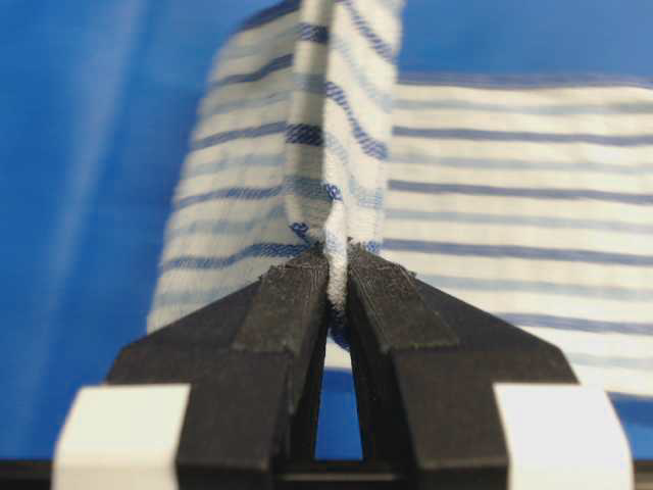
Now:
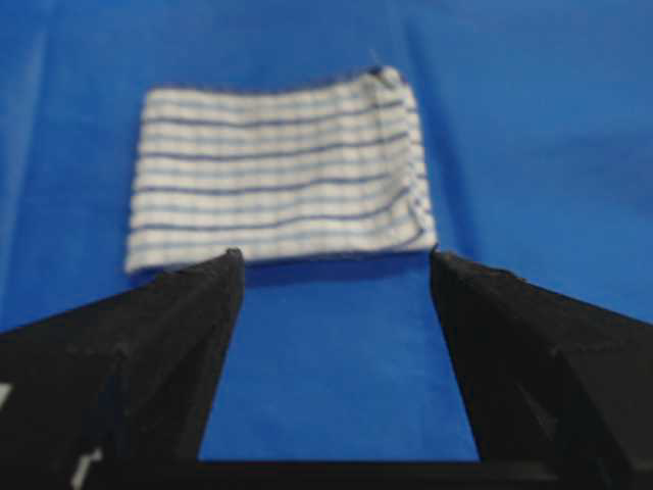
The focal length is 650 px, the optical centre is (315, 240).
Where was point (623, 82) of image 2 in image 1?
out of view
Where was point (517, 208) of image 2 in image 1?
out of view
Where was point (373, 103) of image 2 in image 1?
out of view
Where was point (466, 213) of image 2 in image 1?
out of view
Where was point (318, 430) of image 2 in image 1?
out of view
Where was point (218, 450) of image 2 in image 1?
out of view
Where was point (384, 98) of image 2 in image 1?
out of view
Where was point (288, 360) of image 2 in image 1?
out of view
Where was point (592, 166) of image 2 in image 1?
out of view
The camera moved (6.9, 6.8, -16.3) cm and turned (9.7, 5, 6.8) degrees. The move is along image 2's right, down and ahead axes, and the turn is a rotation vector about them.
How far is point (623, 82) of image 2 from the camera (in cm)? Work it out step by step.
In image 1: out of view, so can't triangulate
Depth ≈ 44.1 cm
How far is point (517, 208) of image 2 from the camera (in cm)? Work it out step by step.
In image 1: out of view, so can't triangulate
Depth ≈ 39.8 cm
